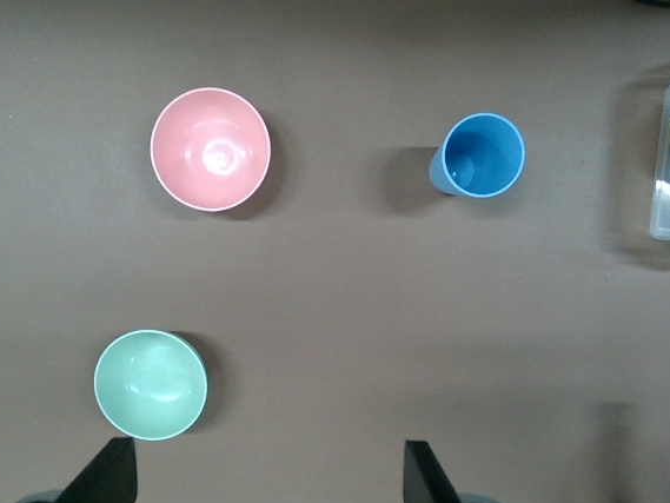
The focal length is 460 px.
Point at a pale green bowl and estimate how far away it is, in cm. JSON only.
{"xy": [150, 384], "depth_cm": 58.0}
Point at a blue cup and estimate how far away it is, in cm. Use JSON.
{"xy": [481, 156], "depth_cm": 52.8}
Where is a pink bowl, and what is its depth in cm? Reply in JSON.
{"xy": [211, 147], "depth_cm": 55.0}
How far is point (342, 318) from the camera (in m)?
0.576
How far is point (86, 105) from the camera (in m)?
0.558
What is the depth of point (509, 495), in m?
0.592
